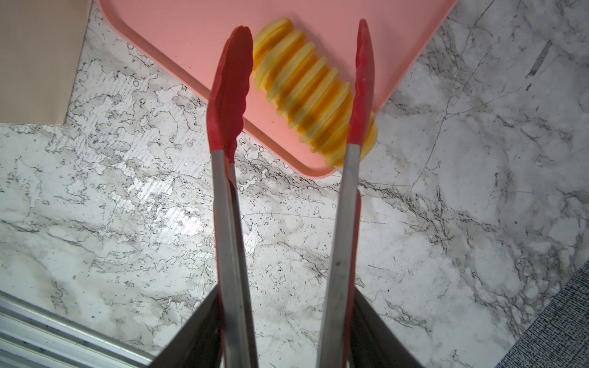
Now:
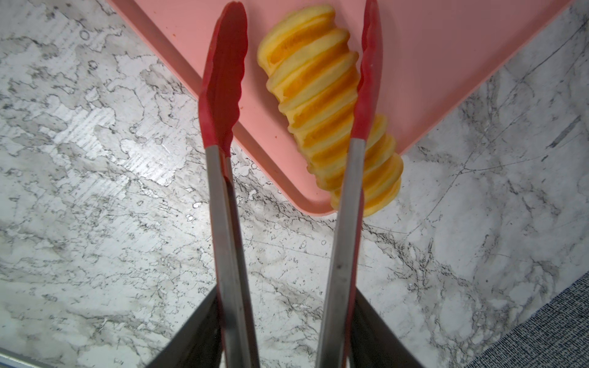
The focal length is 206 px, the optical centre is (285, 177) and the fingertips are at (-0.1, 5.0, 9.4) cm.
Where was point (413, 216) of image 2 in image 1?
[411, 167]
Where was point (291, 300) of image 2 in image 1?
[318, 267]
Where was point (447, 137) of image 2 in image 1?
[420, 90]
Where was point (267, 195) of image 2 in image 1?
[276, 171]
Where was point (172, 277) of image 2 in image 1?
[215, 255]
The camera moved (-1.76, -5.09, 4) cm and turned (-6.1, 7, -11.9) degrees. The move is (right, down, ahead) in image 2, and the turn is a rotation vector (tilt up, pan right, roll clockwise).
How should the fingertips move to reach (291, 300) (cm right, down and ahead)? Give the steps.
In image 1: (318, 267)
Lens distortion: small
Corrected for the turn = (318, 267) rotated by (6.1, -7, 11.9) degrees = (276, 244)
Disparity in y = 244 - 300 = -56 px
Pixels from centre = 244 - 177 = 67 px
Depth = (focal length * move down - pixels from centre * move ahead) / disparity = (206 * (-5.09) - 67 * 4) / (-56) = (-1048.54 - 268) / (-56) = -1316.54 / (-56) = 23.5 cm
Right of the camera ≈ 0.6 cm
Down from the camera ≈ 13.2 cm
Offset = (right, down, depth) - fingertips = (0.6, 13.2, 23.5) - (-0.1, 5.0, 9.4) = (0.7, 8.2, 14.1) cm
Between the fingers? no
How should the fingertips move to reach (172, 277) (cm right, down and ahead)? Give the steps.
In image 1: (215, 255)
Lens distortion: small
Corrected for the turn = (215, 255) rotated by (6.1, -7, 11.9) degrees = (175, 216)
Disparity in y = 216 - 277 = -61 px
Pixels from centre = 216 - 177 = 39 px
Depth = (focal length * move down - pixels from centre * move ahead) / disparity = (206 * (-5.09) - 39 * 4) / (-61) = (-1048.54 - 156) / (-61) = -1204.54 / (-61) = 19.7 cm
Right of the camera ≈ -10.8 cm
Down from the camera ≈ 9.0 cm
Offset = (right, down, depth) - fingertips = (-10.8, 9.0, 19.7) - (-0.1, 5.0, 9.4) = (-10.7, 4.0, 10.3) cm
Between the fingers? no
